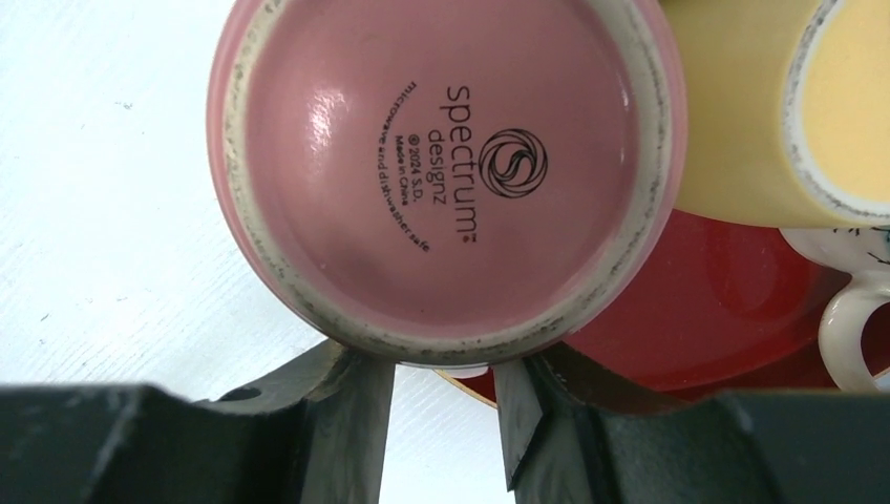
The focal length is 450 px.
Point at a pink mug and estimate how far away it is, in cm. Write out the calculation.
Pixel: (446, 137)
Edge pixels: (214, 183), (677, 183)
Apparent span = 677 - 214 = 463 px
Physical span ≈ 9.3 cm
Distance = focal length × physical span / apparent span = 450 × 9.3 / 463 = 9.0 cm
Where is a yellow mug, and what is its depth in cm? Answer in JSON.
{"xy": [786, 58], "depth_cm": 8.6}
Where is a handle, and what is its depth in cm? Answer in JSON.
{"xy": [863, 296], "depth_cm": 18.5}
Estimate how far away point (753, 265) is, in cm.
20.8
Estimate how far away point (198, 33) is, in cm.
18.0
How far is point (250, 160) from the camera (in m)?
0.090
